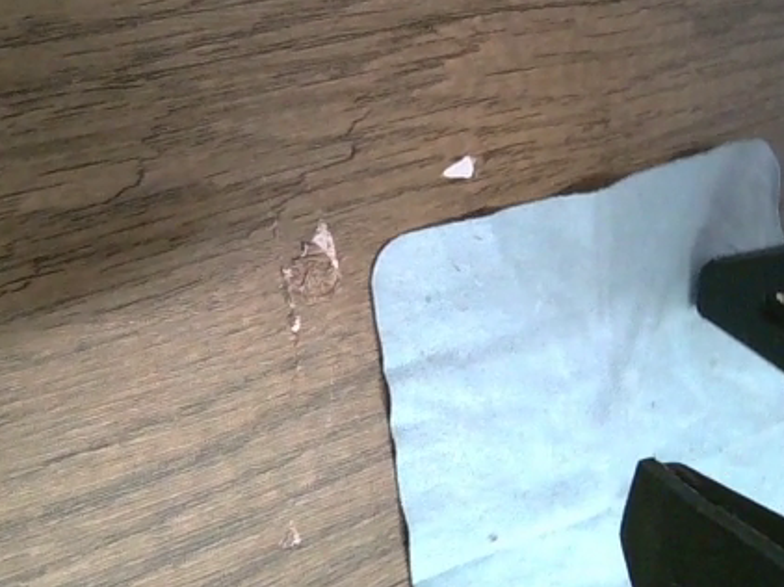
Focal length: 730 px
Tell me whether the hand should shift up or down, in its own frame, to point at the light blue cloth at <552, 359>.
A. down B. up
A
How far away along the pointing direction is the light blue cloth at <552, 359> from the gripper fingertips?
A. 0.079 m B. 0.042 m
A
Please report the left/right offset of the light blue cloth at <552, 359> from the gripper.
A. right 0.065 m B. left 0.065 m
A
